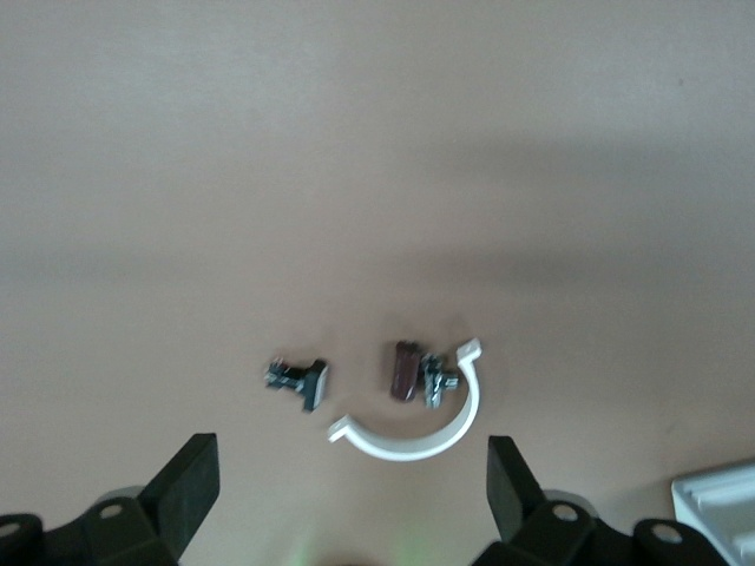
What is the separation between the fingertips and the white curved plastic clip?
39 cm
